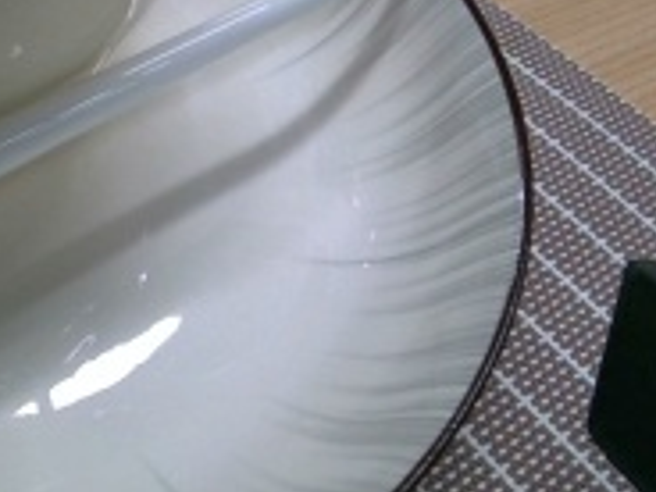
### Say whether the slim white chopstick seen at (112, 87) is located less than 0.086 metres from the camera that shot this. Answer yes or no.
No

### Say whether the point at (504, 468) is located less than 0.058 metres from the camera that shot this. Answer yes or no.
No

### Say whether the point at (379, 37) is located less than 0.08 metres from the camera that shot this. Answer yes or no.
No

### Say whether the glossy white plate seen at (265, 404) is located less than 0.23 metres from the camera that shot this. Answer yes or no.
Yes

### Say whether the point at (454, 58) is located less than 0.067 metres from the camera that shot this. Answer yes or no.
No

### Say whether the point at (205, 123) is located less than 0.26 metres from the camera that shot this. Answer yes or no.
Yes

